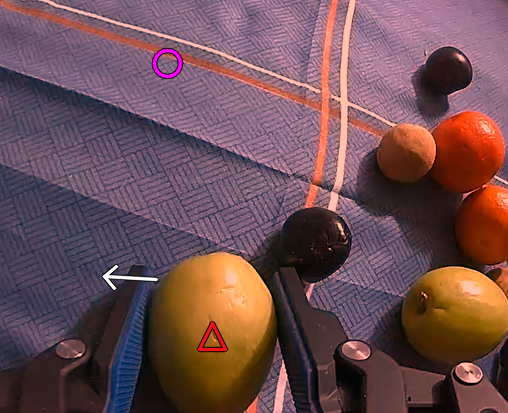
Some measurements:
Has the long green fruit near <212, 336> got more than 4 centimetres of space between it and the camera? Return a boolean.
true
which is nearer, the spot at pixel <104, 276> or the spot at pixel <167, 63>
the spot at pixel <104, 276>
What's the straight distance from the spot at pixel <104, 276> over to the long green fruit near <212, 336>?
about 5.0 centimetres
